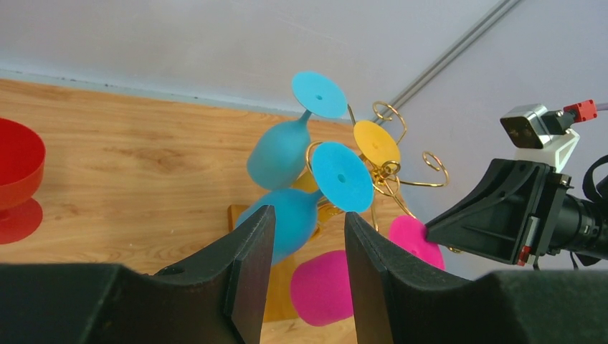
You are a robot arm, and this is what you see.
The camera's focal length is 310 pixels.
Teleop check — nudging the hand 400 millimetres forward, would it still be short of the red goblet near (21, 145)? no
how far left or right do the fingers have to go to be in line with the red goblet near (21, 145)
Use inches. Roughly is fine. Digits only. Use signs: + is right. -12
